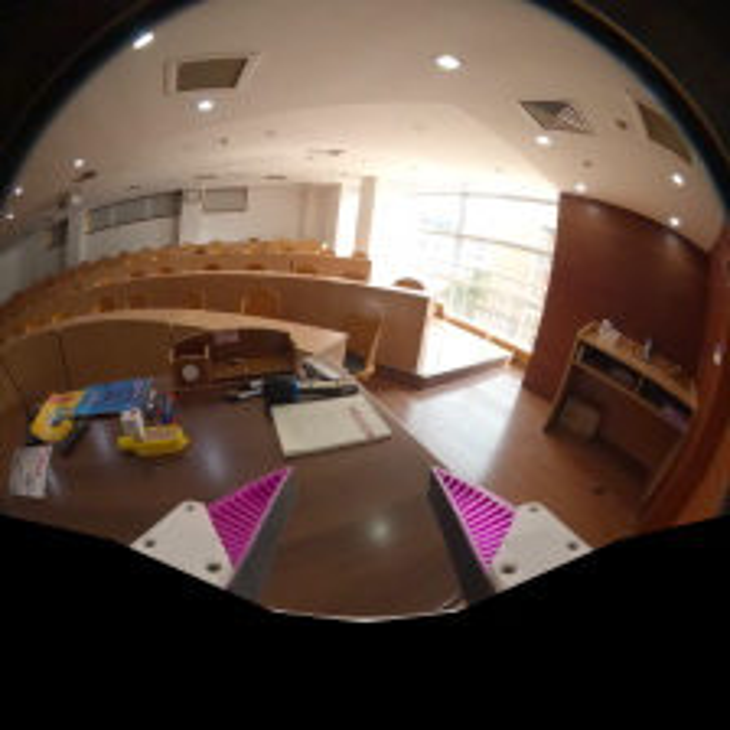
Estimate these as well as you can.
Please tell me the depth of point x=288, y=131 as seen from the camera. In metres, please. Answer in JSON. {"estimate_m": 2.13}
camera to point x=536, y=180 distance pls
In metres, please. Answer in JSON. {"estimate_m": 2.36}
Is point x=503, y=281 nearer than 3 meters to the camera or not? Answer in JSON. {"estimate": false}
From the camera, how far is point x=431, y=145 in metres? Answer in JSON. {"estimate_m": 2.27}
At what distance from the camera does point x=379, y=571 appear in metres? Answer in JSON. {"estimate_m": 0.35}
